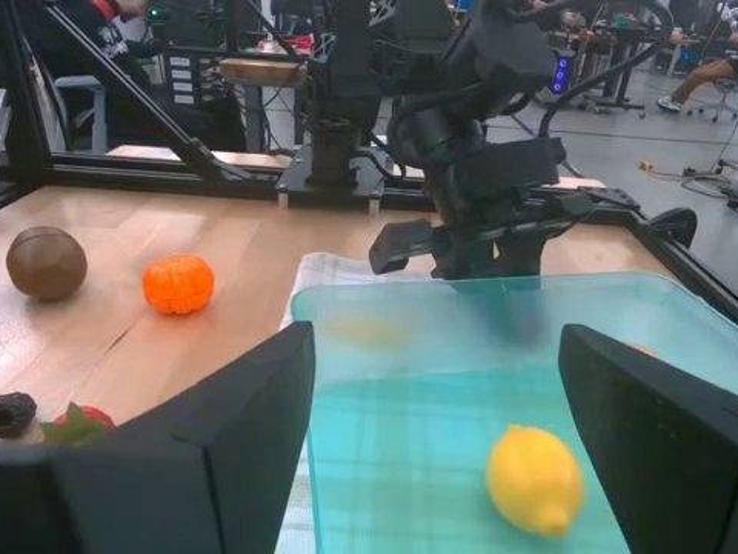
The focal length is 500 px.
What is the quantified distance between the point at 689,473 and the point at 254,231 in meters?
0.489

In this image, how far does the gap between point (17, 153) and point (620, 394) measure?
685mm

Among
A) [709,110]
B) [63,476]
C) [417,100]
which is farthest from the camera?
[709,110]

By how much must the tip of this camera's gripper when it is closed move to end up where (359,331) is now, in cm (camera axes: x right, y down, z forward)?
(-2.0, 1.7, 20.3)

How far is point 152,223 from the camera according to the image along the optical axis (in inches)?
20.74

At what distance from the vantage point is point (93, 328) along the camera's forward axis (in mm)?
365

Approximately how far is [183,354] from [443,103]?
0.258 metres

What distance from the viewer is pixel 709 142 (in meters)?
3.871

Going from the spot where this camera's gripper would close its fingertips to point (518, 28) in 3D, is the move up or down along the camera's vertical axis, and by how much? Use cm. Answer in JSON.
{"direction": "up", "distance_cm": 19.2}

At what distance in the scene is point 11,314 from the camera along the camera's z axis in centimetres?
37.5

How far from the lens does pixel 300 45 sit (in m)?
1.884

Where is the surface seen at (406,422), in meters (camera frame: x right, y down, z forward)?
(0.023, 0.087, 0.297)

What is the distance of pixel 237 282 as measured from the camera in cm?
43.1

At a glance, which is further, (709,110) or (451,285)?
(709,110)

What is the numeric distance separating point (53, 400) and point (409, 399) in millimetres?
214

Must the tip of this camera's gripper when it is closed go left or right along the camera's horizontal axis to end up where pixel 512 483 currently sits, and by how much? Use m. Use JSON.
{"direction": "right", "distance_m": 0.052}

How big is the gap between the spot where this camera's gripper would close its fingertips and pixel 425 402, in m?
0.215

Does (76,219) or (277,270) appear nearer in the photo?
(277,270)

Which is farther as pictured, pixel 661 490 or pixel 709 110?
pixel 709 110

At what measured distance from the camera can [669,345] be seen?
12.84 inches

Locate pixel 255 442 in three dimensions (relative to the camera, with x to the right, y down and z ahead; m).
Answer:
(-0.017, 0.025, 0.076)

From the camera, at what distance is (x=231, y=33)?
6.060ft

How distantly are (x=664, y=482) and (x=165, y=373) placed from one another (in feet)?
1.025

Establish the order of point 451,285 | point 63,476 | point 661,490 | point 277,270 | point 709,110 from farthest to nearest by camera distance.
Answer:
point 709,110, point 277,270, point 451,285, point 661,490, point 63,476

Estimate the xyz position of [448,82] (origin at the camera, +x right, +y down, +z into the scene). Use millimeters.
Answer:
(59, -144, 363)

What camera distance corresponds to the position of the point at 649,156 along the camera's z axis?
3.717 meters

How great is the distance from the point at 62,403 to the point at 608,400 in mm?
313
